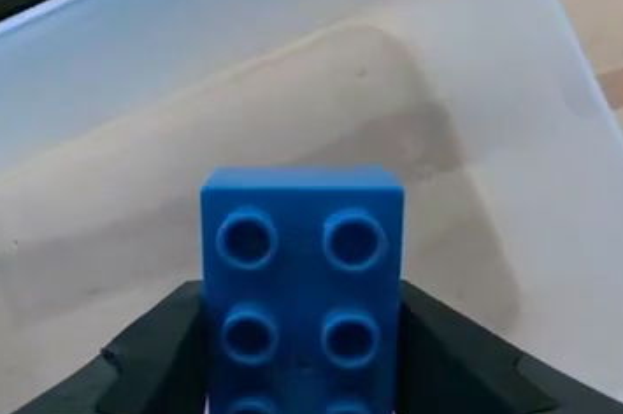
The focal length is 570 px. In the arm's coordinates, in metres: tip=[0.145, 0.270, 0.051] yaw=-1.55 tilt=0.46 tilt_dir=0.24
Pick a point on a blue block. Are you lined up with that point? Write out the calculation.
Blue block: pixel (299, 332)
Spot straight below the gripper: (298, 311)
Offset right in the picture: about 0.000 m
Offset up in the picture: about -0.002 m
Picture right, in the arm's axes = (cos(yaw), sin(yaw)) = (cos(-1.55), sin(-1.55)) = (0.021, -1.000)
Picture up, in the arm's axes = (-sin(yaw), cos(yaw)) = (1.000, 0.021)
Move = offset right * picture right + offset up * picture up = 0.000 * (0.021, -1.000) + (-0.002) * (1.000, 0.021) = (-0.002, 0.000) m
Target = tip + move = (0.145, 0.270) + (-0.002, 0.000) = (0.143, 0.270) m
Distance to move = sqrt((-0.002)^2 + 0.000^2) = 0.002 m
Lined up (within 0.02 m)? 0.002 < 0.02, so yes
